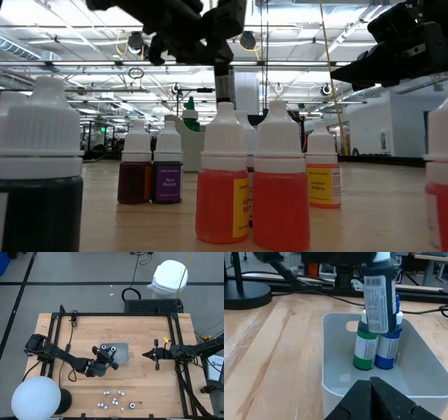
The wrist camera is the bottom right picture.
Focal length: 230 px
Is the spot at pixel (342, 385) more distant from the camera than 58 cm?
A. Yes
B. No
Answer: B. No
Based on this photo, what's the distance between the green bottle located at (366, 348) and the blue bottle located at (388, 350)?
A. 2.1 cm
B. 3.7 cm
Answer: B. 3.7 cm
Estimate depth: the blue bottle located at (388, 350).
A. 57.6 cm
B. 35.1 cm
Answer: B. 35.1 cm
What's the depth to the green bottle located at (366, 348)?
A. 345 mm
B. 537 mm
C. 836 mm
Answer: A. 345 mm
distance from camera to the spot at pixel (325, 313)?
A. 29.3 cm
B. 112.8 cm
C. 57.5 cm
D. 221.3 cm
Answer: C. 57.5 cm
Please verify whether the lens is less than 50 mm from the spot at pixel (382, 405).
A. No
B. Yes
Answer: A. No
